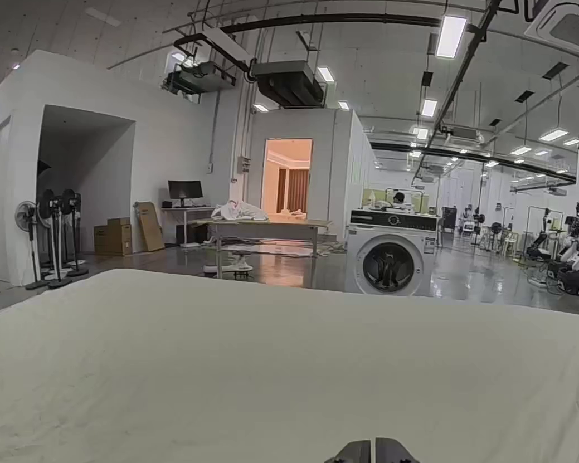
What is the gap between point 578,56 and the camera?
14.724 ft

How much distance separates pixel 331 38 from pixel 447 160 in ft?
14.196

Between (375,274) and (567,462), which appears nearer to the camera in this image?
(567,462)

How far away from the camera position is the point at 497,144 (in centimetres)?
719.8

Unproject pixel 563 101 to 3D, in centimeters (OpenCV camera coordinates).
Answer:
(633.4, -381.5, 556.8)

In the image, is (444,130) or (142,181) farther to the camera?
(444,130)

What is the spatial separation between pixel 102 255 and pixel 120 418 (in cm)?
601.8

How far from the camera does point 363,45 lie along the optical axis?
7369 millimetres

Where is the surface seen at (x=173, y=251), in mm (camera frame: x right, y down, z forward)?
(-2151, 283, 5736)

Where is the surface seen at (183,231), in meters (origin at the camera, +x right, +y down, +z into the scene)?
(-2.123, -0.070, 6.239)

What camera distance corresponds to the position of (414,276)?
6.493 ft

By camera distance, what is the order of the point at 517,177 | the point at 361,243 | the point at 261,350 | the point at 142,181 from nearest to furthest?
1. the point at 261,350
2. the point at 361,243
3. the point at 142,181
4. the point at 517,177

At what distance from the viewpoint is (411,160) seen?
7783 millimetres

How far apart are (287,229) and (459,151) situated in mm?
6947

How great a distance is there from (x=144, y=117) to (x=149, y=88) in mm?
572

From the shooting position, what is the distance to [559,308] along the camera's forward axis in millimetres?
2630

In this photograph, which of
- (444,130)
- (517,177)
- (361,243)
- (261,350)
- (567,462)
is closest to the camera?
(567,462)

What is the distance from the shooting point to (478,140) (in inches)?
286.12

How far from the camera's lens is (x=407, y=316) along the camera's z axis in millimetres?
806

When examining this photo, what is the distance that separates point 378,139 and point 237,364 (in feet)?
29.389

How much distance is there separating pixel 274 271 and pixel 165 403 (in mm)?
3771

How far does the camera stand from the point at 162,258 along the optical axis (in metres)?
5.075

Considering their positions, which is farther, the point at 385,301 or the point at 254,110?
the point at 254,110
